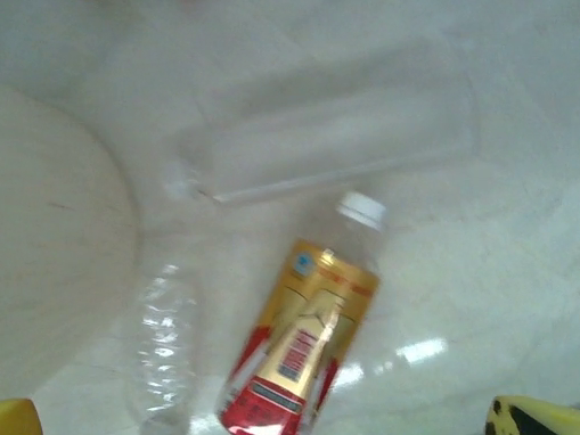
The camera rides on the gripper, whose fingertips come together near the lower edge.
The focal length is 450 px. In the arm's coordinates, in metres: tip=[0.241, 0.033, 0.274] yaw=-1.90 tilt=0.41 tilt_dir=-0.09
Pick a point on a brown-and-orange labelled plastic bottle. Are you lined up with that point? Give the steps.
Brown-and-orange labelled plastic bottle: at (280, 378)
Where the gripper would land: (291, 287)
Offset right in the picture ~ -0.007 m
Offset up in the picture ~ -0.058 m
Picture right, in the arm's axes = (cos(yaw), sin(yaw)) = (cos(-1.90), sin(-1.90)) = (-0.323, -0.946)
Picture up, in the arm's axes = (-sin(yaw), cos(yaw)) = (0.946, -0.323)
Move = offset right * picture right + offset up * picture up = -0.007 * (-0.323, -0.946) + (-0.058) * (0.946, -0.323) = (-0.053, 0.025) m
New position = tip + move = (0.241, 0.033) + (-0.053, 0.025) = (0.188, 0.058) m
Length of the move = sqrt((-0.053)**2 + 0.025**2) = 0.059 m
Lined up (within 0.02 m)? 0.059 >= 0.02, so no
